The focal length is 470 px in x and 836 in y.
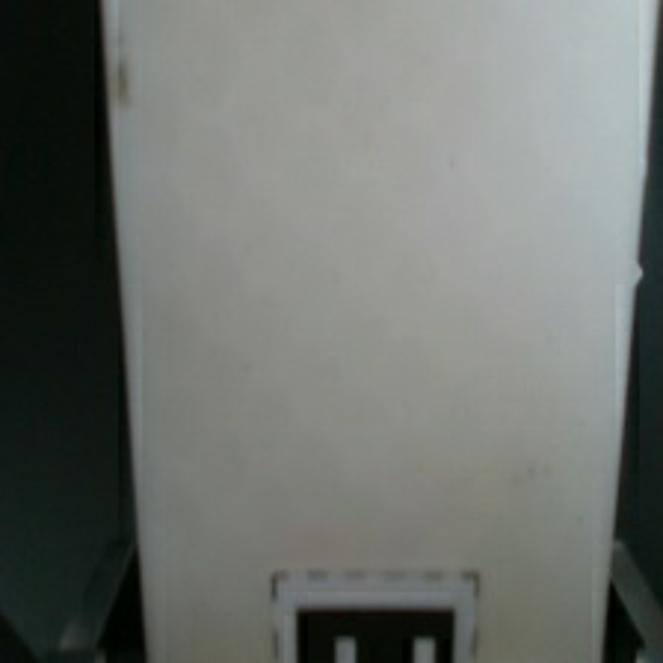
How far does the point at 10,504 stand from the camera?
0.282 metres

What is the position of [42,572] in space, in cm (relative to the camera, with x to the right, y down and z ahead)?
(-18.1, 8.6, 28.9)

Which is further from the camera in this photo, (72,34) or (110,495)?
(110,495)

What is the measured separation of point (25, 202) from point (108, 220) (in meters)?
0.044

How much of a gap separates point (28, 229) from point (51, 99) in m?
0.043

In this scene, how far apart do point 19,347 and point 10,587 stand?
9.4 centimetres

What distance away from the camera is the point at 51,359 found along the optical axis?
10.37 inches

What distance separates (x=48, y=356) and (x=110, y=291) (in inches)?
1.76

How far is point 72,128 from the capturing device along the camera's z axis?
0.786ft

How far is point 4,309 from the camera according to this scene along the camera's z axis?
259mm

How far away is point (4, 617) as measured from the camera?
0.968 ft

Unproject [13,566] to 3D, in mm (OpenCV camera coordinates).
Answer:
(-200, 84, 290)

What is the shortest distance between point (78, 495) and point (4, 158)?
113mm

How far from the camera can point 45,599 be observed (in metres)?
0.293

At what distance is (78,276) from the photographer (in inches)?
10.00

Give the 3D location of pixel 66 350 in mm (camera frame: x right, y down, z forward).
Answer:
(-151, 8, 262)

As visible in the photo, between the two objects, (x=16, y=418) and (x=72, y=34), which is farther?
(x=16, y=418)

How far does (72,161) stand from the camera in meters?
0.243

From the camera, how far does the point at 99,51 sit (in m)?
0.233
